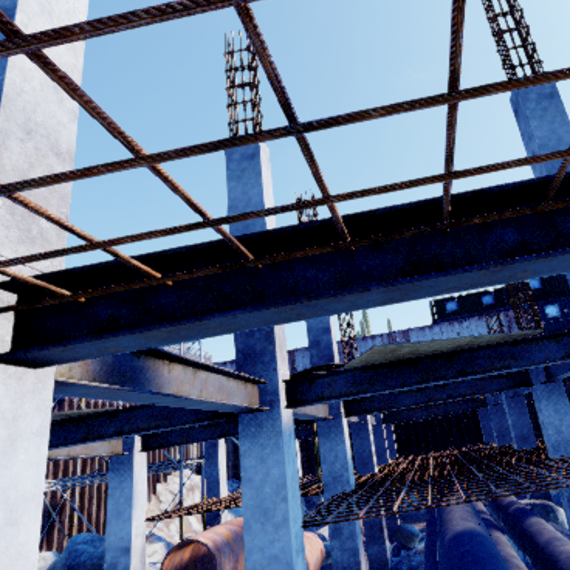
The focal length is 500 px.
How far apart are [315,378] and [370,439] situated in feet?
32.1

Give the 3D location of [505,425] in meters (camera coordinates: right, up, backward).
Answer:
(8.94, -5.58, -19.48)

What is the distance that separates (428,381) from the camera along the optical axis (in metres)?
6.85

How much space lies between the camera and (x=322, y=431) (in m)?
11.7

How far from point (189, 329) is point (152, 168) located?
41.4 inches

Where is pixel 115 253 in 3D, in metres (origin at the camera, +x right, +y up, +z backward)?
(-0.67, 0.14, -2.15)

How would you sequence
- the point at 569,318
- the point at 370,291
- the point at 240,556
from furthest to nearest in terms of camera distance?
the point at 569,318 → the point at 240,556 → the point at 370,291

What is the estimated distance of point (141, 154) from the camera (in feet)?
4.85

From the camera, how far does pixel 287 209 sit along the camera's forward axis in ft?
5.90

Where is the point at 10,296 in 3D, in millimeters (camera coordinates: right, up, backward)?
(-1352, -34, -2779)

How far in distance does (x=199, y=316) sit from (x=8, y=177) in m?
1.41

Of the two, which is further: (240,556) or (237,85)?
(240,556)

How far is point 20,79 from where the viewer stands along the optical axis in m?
3.05

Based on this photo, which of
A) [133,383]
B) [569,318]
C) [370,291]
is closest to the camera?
[370,291]

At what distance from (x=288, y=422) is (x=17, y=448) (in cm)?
495

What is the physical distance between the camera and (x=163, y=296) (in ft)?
8.49

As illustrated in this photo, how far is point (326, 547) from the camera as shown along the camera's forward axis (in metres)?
18.2

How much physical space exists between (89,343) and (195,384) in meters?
3.00

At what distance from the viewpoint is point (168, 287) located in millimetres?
2594

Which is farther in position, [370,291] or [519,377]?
[519,377]

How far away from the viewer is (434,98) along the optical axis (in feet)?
4.08

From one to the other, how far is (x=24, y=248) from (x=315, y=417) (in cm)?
798

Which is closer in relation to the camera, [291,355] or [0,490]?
[0,490]
